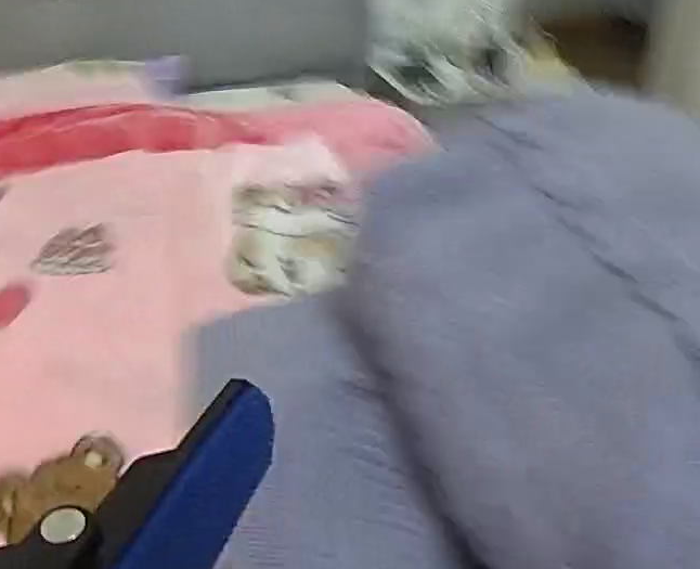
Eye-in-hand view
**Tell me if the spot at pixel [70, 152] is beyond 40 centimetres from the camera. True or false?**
True

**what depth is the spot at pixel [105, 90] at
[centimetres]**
109.8

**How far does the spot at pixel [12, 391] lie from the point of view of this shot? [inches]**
24.0

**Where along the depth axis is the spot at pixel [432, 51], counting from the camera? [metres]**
1.545

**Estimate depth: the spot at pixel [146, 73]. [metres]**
1.190

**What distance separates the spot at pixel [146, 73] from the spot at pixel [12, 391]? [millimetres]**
762

